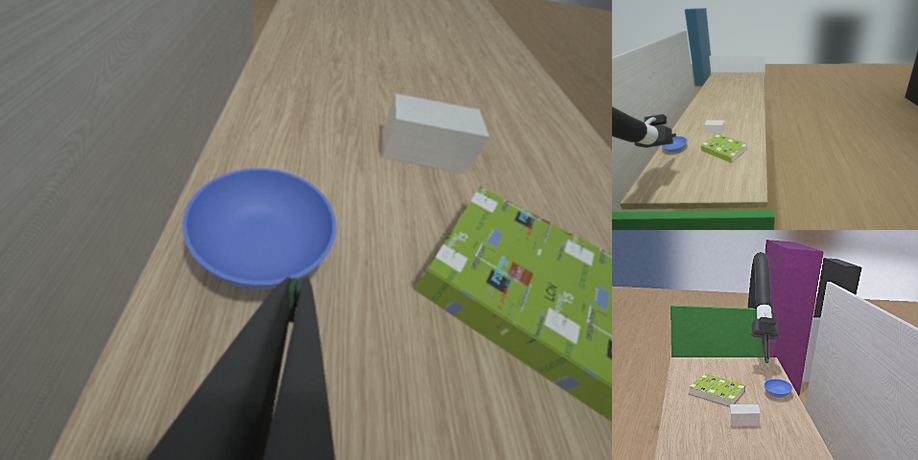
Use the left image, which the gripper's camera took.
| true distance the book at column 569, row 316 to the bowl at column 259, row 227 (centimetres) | 23 |
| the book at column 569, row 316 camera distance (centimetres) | 23 |
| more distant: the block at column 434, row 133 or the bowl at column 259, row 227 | block |
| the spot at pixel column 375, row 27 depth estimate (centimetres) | 62 |
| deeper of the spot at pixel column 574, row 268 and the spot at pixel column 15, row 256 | spot at pixel column 15, row 256 |
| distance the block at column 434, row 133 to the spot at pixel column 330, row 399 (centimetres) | 26 |
